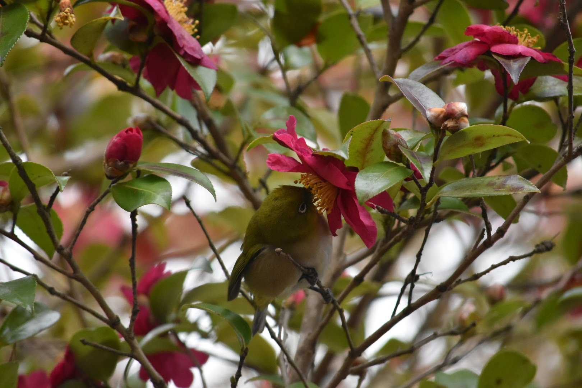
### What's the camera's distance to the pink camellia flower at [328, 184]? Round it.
60 cm

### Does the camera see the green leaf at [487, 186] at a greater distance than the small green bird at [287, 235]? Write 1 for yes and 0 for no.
0

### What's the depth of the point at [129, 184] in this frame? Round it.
59 cm

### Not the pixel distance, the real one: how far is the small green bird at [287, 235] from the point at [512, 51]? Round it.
22 cm

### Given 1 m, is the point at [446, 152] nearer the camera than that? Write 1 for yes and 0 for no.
1

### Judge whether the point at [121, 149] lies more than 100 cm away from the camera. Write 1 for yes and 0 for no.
0

